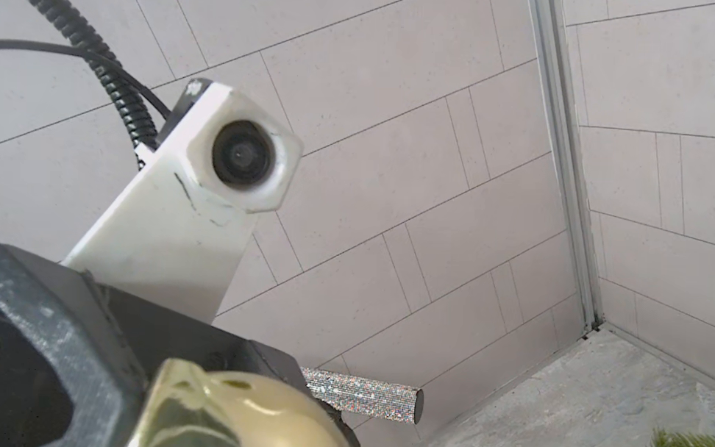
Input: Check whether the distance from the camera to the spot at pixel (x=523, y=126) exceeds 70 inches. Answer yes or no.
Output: No.
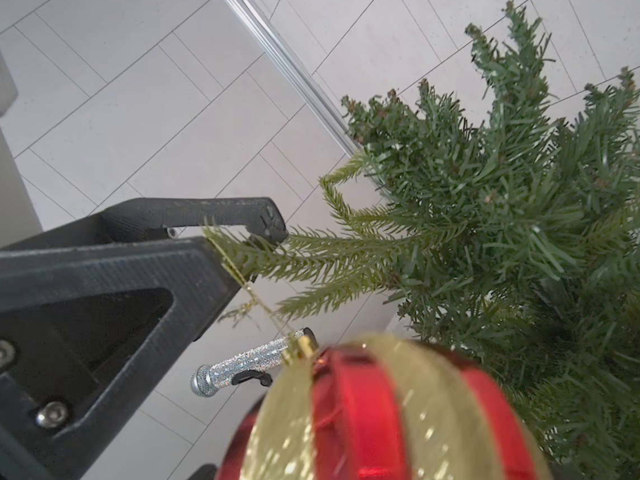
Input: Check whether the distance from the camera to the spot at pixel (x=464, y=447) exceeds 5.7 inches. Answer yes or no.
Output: No.
